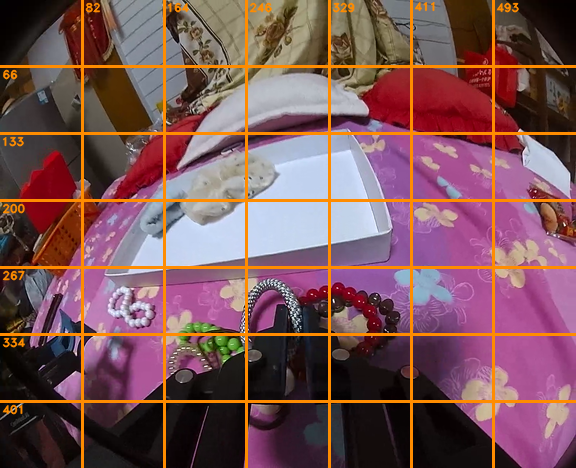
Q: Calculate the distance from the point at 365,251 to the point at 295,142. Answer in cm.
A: about 21.4 cm
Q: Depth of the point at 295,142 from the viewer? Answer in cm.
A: about 28.6 cm
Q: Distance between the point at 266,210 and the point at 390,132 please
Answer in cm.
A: about 24.1 cm
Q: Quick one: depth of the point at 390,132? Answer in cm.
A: about 28.8 cm
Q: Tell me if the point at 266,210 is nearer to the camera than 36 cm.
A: yes
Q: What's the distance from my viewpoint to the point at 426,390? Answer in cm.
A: about 5.3 cm
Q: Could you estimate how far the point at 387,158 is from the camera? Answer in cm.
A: about 24.5 cm
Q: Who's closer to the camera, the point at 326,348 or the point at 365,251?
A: the point at 326,348
